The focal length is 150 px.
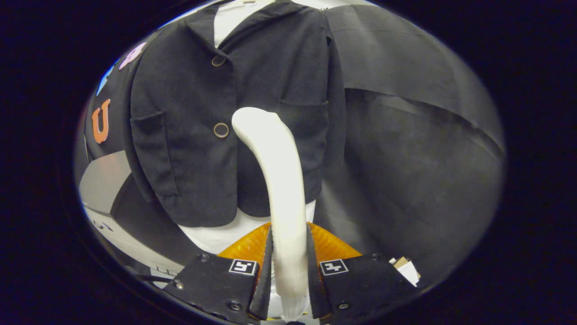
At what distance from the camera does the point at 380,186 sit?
43.2 cm

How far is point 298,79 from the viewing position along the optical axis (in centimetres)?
17.4

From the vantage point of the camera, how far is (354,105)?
42.8 centimetres

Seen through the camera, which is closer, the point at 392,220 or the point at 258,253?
the point at 258,253

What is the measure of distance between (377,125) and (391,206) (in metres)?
0.32

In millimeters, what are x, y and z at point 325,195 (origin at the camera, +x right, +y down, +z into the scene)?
(162, 169, 690)

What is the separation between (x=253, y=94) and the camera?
0.16 metres

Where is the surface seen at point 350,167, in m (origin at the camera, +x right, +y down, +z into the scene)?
(0.225, 0.009, 0.532)

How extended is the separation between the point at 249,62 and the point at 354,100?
0.40 meters

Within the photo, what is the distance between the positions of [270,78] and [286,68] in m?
0.03

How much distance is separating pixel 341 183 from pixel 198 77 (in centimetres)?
62.0

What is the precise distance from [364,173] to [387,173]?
0.322ft

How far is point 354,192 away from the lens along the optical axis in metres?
0.54

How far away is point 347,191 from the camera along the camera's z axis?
1.880 feet

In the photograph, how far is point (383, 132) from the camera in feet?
1.22

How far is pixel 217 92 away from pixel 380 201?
57.1 cm

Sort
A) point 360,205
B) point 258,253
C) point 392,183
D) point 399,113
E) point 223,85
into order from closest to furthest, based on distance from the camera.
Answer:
point 258,253
point 223,85
point 399,113
point 392,183
point 360,205

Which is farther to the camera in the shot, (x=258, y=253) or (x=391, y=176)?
(x=391, y=176)

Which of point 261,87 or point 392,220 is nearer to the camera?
point 261,87

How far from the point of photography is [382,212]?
438 millimetres

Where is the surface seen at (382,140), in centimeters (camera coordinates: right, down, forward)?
(28.0, -9.0, 38.7)

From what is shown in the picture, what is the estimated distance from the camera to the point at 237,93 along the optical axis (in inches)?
6.19

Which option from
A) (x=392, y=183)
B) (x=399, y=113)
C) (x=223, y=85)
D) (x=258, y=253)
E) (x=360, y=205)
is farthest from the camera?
(x=360, y=205)
